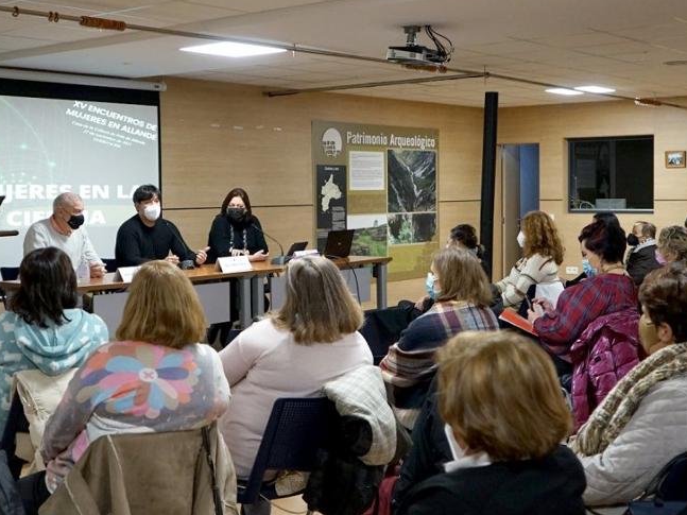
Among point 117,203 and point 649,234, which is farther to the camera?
point 117,203

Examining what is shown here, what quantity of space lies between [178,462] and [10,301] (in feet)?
3.53

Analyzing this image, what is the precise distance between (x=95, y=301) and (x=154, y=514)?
4.18 metres

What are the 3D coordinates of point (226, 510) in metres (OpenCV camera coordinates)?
(-0.34, 0.73, 2.96)

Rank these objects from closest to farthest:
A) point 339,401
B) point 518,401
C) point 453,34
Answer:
point 518,401 < point 339,401 < point 453,34

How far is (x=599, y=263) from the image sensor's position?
183 inches

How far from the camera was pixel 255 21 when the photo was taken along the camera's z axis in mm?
6956

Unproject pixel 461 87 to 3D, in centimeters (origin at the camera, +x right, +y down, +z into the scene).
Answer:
(127, -183, 1132)

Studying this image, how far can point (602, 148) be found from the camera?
556 inches

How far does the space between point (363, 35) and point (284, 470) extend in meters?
4.79

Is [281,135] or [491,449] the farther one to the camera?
[281,135]

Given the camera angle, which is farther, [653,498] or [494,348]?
[653,498]

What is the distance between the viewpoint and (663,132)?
43.9 feet

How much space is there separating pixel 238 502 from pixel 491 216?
7483mm

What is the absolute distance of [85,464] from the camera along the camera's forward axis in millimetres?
2724

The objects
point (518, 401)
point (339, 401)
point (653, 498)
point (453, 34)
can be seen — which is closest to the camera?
point (518, 401)

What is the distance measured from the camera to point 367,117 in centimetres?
1270

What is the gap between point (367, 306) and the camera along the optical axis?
10454 millimetres

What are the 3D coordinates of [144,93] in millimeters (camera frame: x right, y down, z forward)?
(-1903, -1564, 9974)

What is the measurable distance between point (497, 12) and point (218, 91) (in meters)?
4.70

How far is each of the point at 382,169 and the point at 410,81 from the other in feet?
9.71

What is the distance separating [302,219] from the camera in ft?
39.0

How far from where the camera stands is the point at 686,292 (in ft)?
9.67
